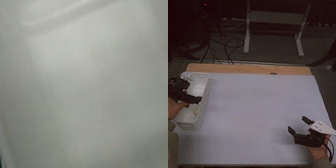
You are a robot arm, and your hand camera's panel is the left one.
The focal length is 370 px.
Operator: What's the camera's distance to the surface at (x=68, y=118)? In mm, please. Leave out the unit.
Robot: 236
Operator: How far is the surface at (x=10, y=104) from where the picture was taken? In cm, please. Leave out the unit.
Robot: 17.5
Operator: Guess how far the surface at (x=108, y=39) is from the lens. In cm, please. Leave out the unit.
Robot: 24.7
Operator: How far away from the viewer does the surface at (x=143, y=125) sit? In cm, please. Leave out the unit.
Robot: 22.3
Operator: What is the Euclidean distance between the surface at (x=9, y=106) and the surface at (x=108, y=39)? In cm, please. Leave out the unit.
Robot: 10.0
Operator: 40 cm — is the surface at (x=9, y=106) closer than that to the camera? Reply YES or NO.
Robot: YES
